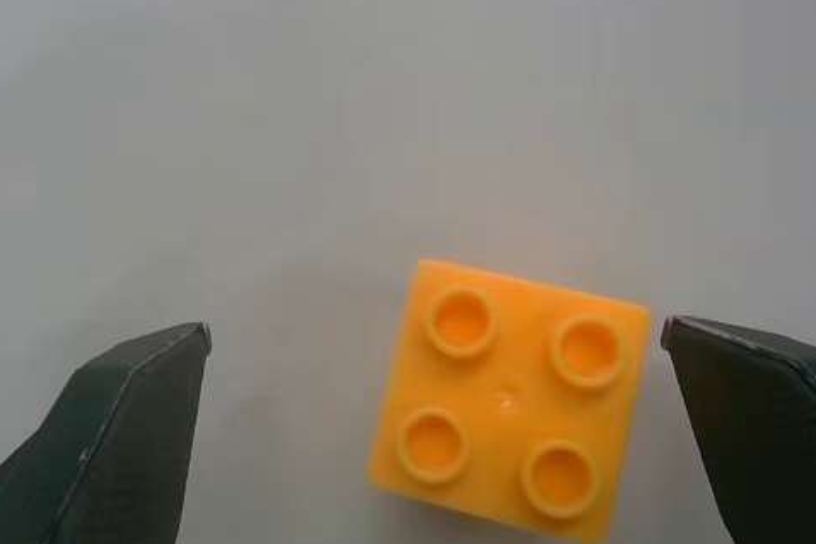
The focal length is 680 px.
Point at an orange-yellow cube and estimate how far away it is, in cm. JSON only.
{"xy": [518, 372], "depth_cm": 9.6}
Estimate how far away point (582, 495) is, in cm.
9.2
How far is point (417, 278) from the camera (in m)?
0.10
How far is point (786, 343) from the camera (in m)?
0.08
